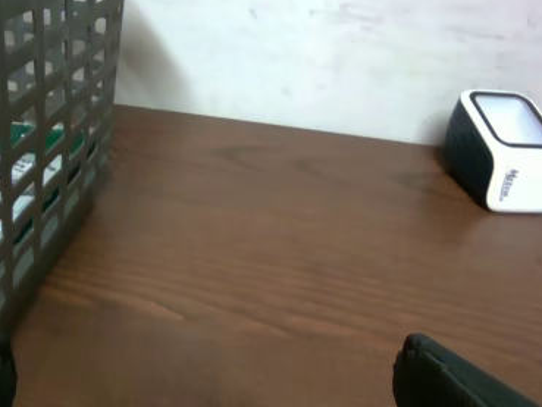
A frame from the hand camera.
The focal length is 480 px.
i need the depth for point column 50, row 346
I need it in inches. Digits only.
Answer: 11.0
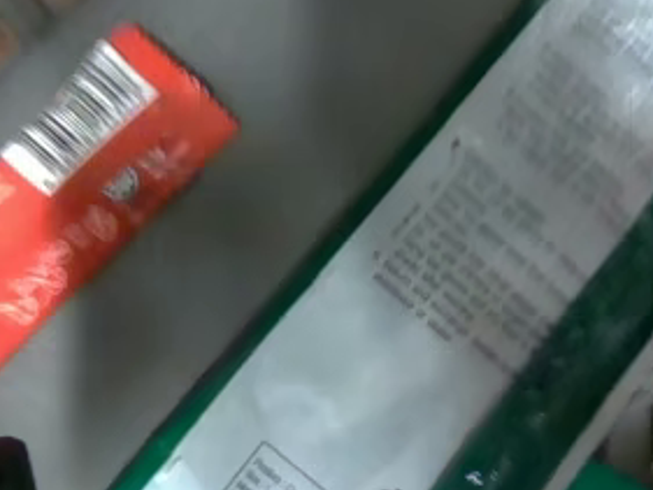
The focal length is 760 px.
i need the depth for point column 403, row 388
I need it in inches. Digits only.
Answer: 6.7
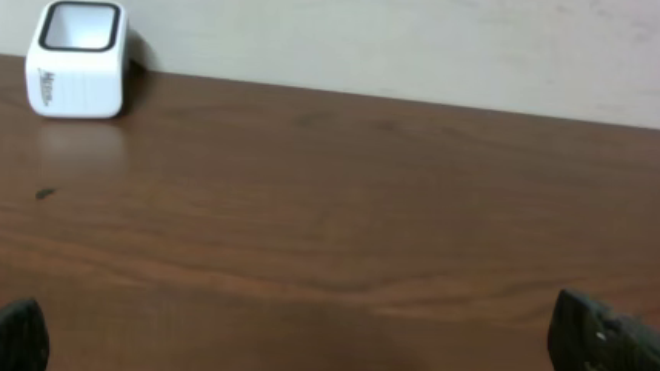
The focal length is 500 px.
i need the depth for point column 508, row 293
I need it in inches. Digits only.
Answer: 14.2
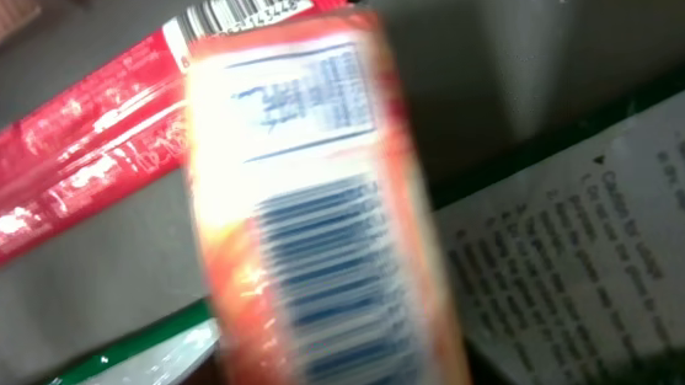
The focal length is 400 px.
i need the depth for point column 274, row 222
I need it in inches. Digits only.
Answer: 2.2
